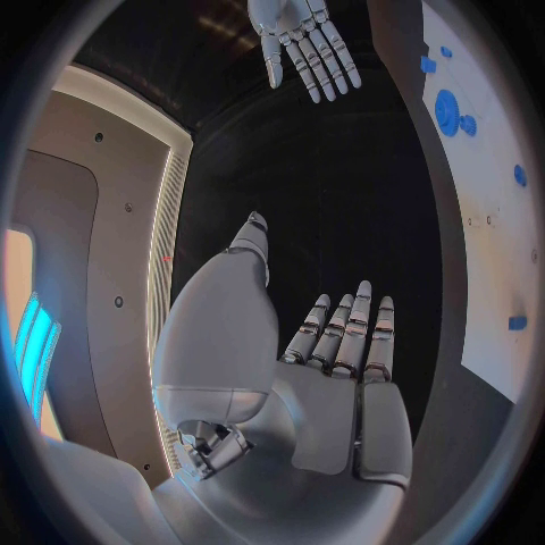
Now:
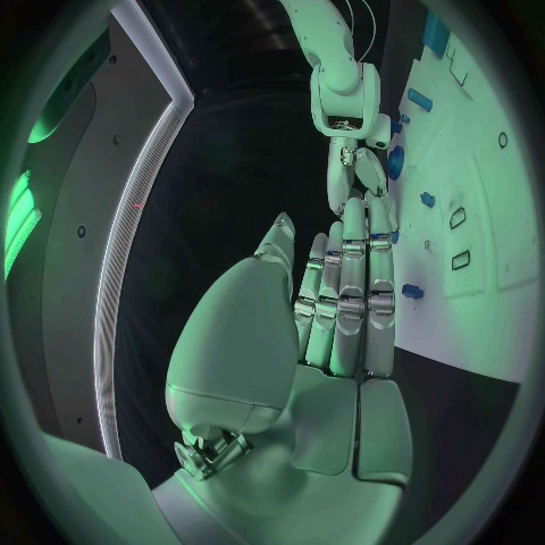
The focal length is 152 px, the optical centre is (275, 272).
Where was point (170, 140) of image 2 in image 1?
[181, 184]
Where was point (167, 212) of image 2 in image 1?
[195, 256]
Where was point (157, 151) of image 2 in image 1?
[171, 200]
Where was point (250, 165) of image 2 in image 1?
[263, 178]
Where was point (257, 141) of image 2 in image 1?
[263, 149]
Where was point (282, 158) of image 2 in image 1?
[295, 156]
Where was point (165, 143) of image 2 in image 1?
[177, 189]
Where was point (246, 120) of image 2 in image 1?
[247, 133]
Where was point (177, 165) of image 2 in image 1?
[193, 205]
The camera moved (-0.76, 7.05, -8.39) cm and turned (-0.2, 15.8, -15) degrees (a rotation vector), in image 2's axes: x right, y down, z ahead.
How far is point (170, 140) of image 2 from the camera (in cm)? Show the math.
In image 1: (181, 184)
Lens distortion: too large to triangulate
Depth by eye ≈ 113.3 cm
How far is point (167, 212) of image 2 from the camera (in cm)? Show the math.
In image 1: (195, 256)
Lens distortion: too large to triangulate
Depth by eye ≈ 94.4 cm
